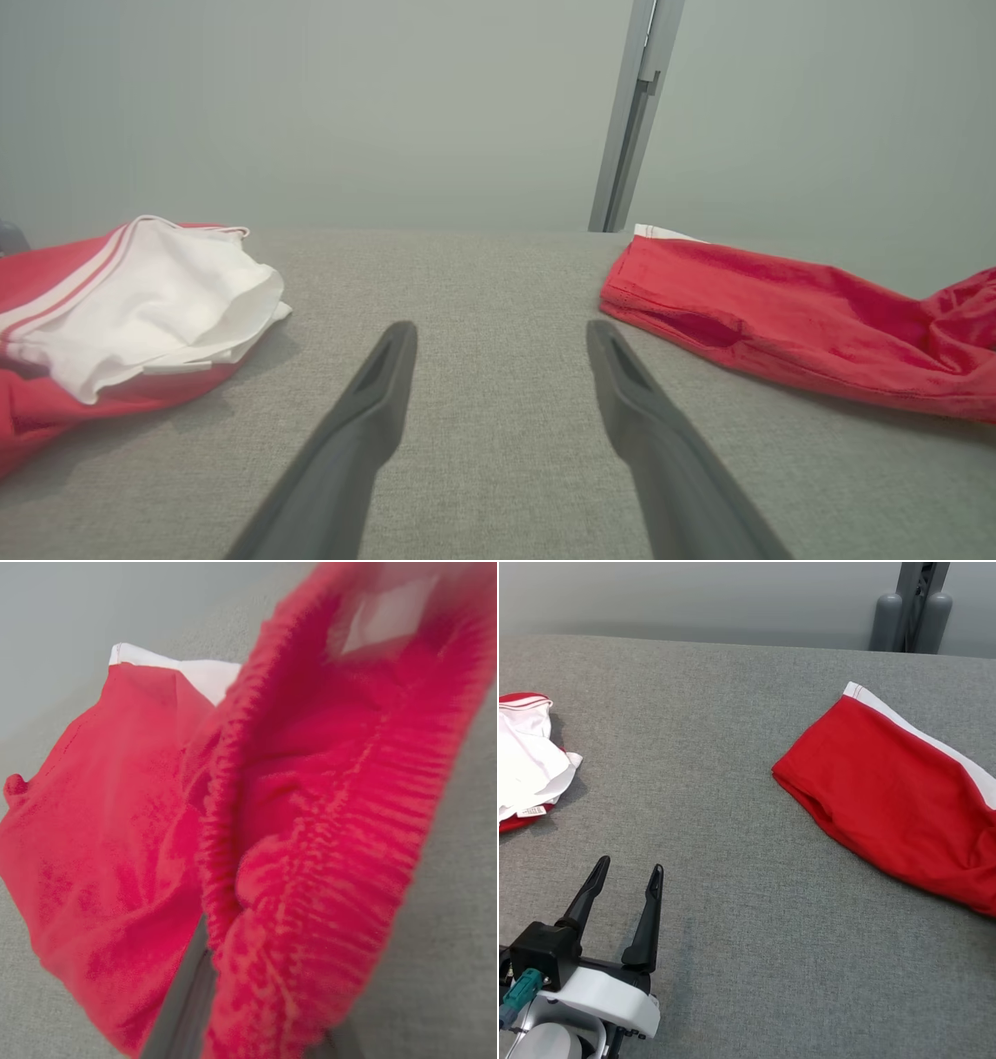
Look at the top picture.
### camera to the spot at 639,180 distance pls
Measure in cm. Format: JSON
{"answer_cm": 70.7}

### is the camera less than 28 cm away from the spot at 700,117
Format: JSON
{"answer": false}

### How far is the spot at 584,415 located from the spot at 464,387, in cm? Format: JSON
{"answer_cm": 6.5}

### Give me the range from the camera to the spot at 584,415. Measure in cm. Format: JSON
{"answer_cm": 22.2}

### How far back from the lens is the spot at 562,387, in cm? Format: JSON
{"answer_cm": 23.6}

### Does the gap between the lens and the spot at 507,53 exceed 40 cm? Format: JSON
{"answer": true}

